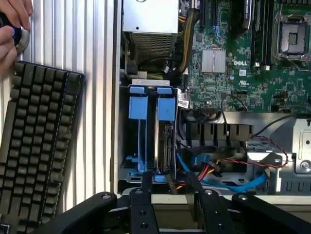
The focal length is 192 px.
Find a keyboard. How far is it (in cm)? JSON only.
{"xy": [39, 146], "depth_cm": 35.0}
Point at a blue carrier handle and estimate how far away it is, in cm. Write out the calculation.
Pixel: (165, 108)
Edges: (166, 98), (166, 120)
Span in the image = 120 - 98 = 22 px
Real span: about 2.7 cm
Distance = focal length * real span / span in the image = 192 * 2.7 / 22 = 23.6 cm
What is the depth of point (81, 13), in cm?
37.8
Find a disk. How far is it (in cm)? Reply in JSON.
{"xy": [162, 146], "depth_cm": 23.6}
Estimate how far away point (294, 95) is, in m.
0.373
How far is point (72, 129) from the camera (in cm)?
36.4
